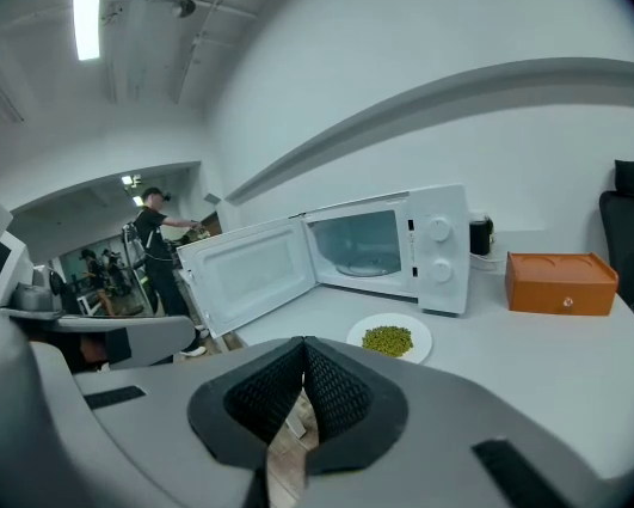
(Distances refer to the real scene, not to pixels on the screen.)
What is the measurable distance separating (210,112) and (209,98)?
0.242m

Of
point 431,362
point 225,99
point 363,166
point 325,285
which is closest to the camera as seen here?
point 431,362

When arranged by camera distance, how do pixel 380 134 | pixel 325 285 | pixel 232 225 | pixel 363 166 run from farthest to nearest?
pixel 232 225, pixel 363 166, pixel 380 134, pixel 325 285

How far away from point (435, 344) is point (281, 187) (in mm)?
1716

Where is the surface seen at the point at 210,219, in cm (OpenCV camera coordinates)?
(-204.4, -65.7, 310.7)

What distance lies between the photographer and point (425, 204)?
288 millimetres

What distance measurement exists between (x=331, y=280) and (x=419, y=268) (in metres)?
0.289

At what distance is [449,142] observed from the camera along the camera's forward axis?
2.337ft

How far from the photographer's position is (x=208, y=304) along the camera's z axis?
0.391 meters

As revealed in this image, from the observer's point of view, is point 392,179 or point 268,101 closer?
point 392,179

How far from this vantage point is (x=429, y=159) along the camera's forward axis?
814 mm

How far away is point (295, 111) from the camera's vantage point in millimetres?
1089

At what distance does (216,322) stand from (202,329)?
6.470 ft

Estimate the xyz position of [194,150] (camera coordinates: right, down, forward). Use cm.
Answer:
(-174.5, -147.7, 201.6)

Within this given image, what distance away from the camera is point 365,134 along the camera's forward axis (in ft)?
3.230

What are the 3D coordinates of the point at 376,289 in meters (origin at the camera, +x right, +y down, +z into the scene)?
(0.157, 0.094, 0.461)

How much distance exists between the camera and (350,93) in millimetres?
806

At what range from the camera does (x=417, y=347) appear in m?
0.273

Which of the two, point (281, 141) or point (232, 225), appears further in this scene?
point (232, 225)

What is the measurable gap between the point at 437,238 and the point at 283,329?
1.263ft

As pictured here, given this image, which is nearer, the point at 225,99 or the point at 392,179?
the point at 392,179

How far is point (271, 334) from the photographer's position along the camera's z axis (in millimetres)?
413

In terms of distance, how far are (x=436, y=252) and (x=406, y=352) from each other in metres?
0.182
